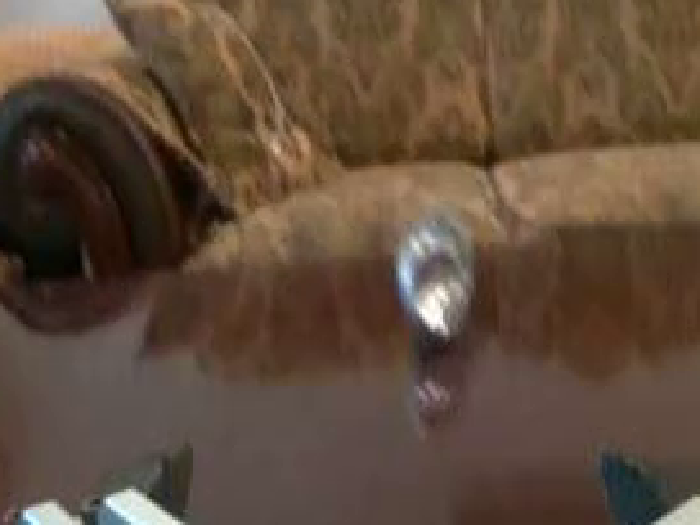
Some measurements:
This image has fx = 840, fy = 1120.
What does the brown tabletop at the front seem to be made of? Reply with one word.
Wood
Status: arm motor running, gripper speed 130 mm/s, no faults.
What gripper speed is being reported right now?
The reported gripper speed is 130 mm/s.
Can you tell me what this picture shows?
A blurry view of a small shiny silvery object on a glossy brown table, with a patterned sofa behind it and the tips of a gripper at the bottom edge.
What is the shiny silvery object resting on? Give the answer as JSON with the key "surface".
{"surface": "glossy brown table"}
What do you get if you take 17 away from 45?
Taking 17 away from 45 leaves 28.
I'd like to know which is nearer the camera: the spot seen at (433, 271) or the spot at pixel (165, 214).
the spot seen at (433, 271)
